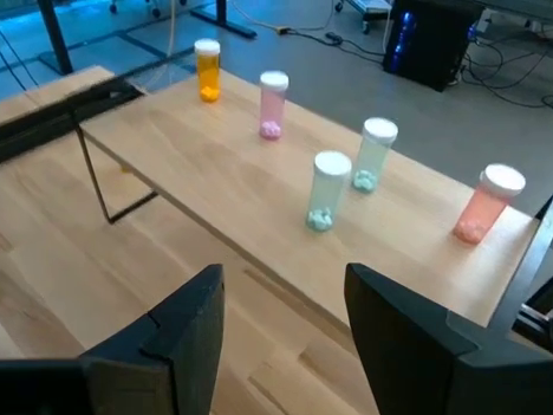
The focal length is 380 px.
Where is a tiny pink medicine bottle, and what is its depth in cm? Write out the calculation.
Pixel: (500, 187)
Edge pixels: (457, 237), (512, 168)
Span in the image = √((512 - 457)² + (237 - 168)²) = 88 px
Actual span ≈ 6.6 cm
Distance = focal length × actual span / span in the image = 380 × 6.6 / 88 = 28.5 cm
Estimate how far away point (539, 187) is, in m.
1.90
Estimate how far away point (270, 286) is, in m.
0.45
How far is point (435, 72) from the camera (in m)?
2.55
